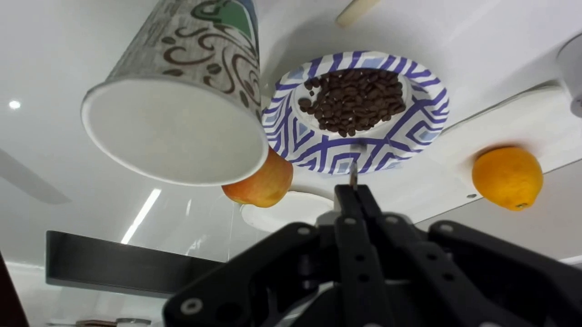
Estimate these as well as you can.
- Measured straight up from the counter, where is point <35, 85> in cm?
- Roughly 0.0 centimetres.
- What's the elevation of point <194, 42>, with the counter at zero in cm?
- Roughly 8.2 centimetres.
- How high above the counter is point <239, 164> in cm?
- Roughly 11.2 centimetres.
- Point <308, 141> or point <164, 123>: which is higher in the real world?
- Point <164, 123>.
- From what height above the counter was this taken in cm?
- Roughly 20.8 centimetres.
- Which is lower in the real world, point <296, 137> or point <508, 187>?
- Point <296, 137>.
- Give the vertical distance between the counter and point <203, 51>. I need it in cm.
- Roughly 8.7 centimetres.
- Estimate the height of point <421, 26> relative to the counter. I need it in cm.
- Roughly 0.0 centimetres.
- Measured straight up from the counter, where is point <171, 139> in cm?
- Roughly 9.8 centimetres.
